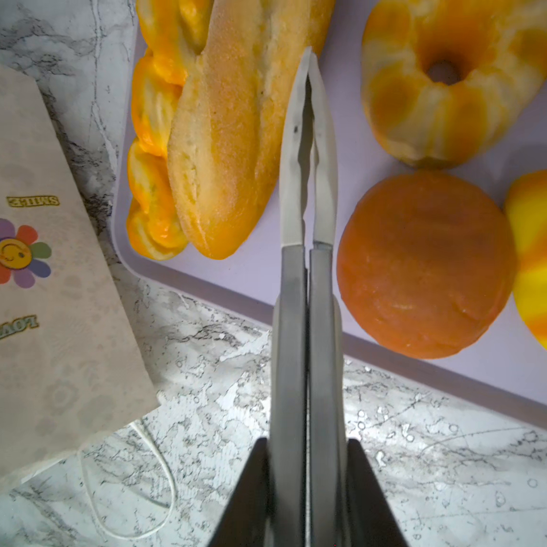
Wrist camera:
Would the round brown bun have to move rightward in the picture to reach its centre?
no

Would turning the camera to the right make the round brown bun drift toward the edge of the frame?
no

